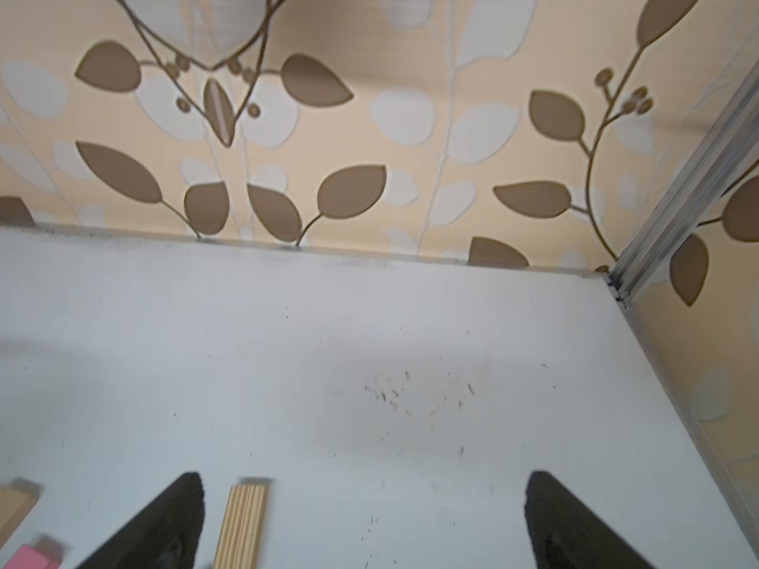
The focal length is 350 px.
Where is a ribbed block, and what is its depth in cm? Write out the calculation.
Pixel: (240, 529)
Opposite edges: (221, 525), (261, 532)
Size in the image = √((261 − 221)² + (532 − 525)²) = 41 px
True size ≈ 3.5 cm
Depth = focal length × true size ÷ size in the image = 350 × 3.5 ÷ 41 = 29.9 cm
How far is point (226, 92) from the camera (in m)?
0.419
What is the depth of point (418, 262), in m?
0.554
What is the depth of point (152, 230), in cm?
53.6
